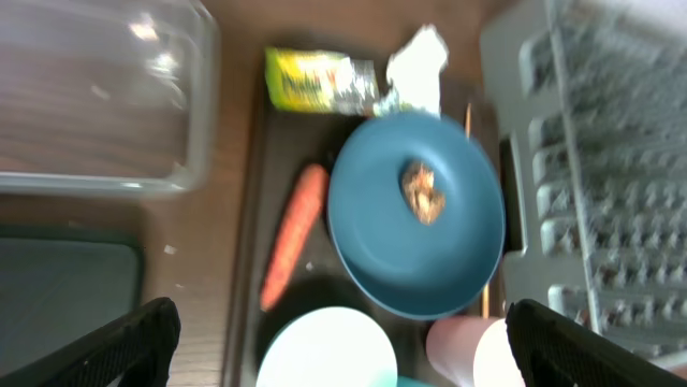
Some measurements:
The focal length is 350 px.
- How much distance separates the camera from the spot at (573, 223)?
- 36.6cm
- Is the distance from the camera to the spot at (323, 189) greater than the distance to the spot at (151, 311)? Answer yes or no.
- yes
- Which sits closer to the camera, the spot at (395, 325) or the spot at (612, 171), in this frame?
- the spot at (395, 325)
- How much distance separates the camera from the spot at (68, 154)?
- 27.0cm
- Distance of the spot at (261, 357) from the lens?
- 30.2cm
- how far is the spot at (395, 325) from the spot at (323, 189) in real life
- 16.0cm
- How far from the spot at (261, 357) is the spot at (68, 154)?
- 22.7cm
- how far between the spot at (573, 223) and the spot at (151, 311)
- 40.4cm
